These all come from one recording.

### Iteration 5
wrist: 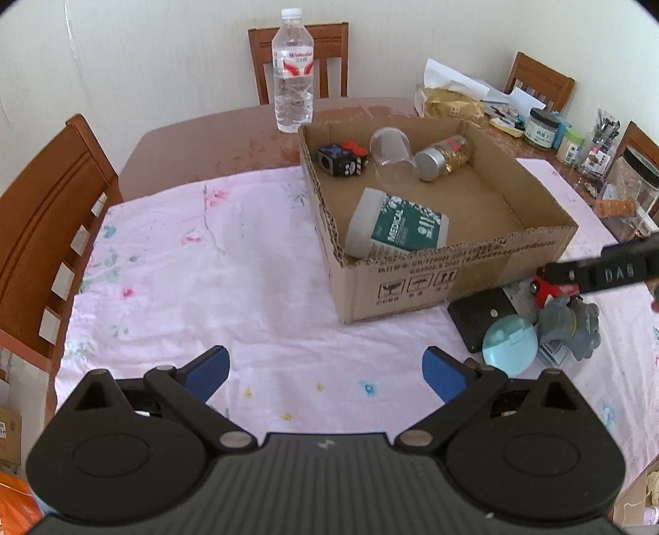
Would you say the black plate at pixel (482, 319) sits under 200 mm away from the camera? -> No.

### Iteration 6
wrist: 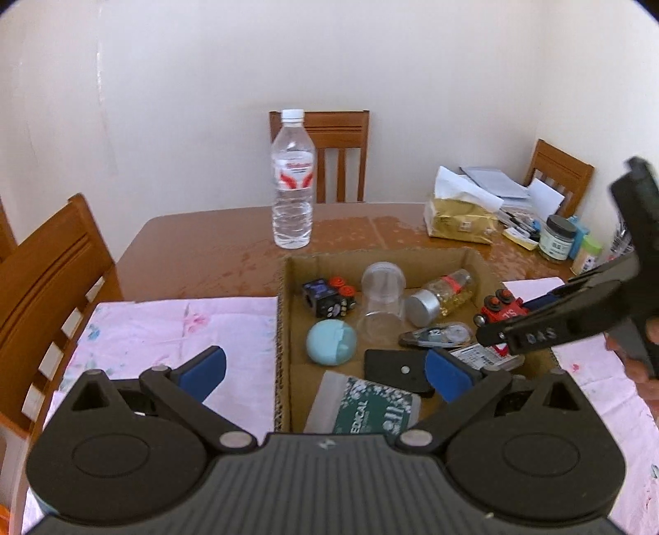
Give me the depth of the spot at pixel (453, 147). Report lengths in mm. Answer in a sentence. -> The camera is 1236 mm from the spot at pixel (453, 147).
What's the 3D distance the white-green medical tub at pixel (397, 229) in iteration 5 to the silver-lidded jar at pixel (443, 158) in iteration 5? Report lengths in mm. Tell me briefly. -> Roughly 166 mm.
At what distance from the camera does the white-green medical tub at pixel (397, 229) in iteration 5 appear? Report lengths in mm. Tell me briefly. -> About 248 mm from the camera.
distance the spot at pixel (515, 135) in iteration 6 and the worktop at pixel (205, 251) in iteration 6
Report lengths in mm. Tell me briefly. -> Approximately 1514 mm.
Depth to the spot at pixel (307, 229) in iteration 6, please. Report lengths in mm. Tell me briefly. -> 493 mm.
